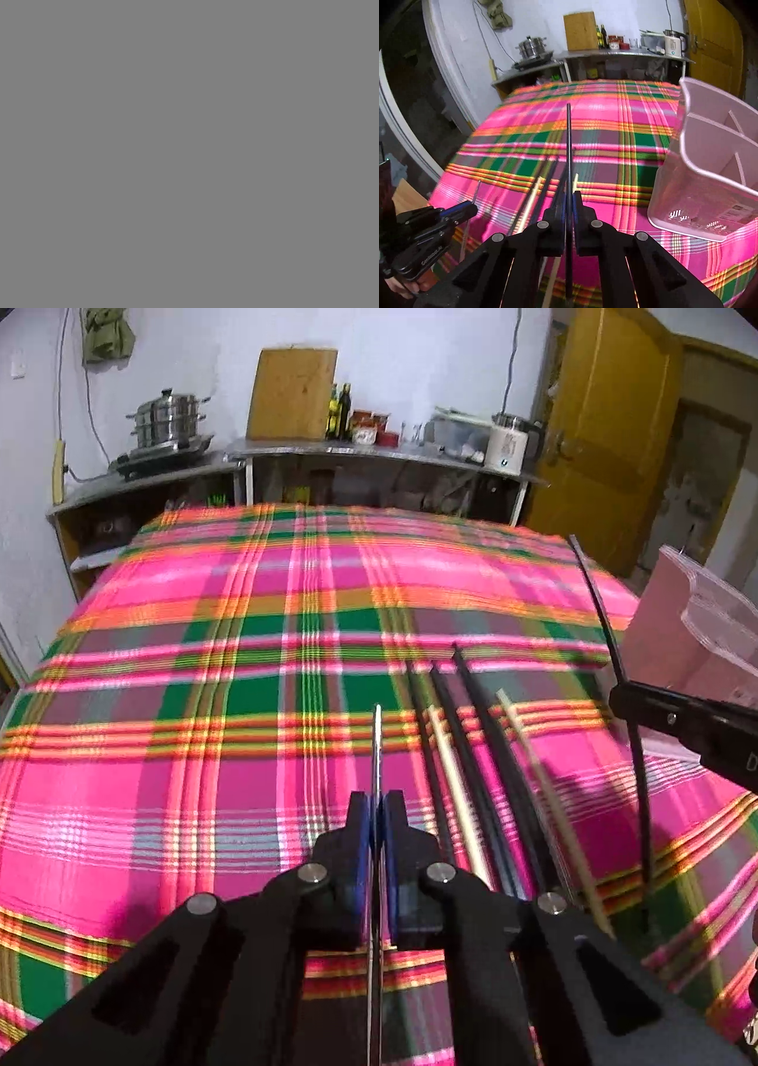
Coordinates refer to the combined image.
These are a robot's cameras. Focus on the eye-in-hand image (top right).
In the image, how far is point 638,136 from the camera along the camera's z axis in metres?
0.239

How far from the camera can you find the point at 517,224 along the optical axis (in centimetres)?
18.1

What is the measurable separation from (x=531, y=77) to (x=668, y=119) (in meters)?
1.313

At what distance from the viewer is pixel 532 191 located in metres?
0.212

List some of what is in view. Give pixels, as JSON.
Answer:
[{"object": "black chopstick", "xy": [568, 142]}]

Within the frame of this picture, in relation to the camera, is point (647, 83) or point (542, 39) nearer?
point (647, 83)

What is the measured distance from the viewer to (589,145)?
0.248m

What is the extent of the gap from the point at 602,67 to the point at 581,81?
990 millimetres

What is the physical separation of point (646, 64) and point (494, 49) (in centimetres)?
152.2

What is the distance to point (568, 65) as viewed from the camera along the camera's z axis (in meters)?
1.022

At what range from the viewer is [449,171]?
304 mm

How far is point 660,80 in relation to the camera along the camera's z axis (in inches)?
42.72

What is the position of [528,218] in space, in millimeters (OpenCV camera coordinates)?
(-54, 82, 184)

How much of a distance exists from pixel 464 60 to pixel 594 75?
4.046 feet

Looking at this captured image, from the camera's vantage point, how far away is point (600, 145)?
24.3 cm

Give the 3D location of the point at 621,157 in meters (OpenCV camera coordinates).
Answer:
(0.085, -0.003, 0.218)

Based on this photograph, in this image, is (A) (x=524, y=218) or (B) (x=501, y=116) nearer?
(A) (x=524, y=218)

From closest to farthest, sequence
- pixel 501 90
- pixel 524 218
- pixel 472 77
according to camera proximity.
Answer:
pixel 524 218
pixel 472 77
pixel 501 90
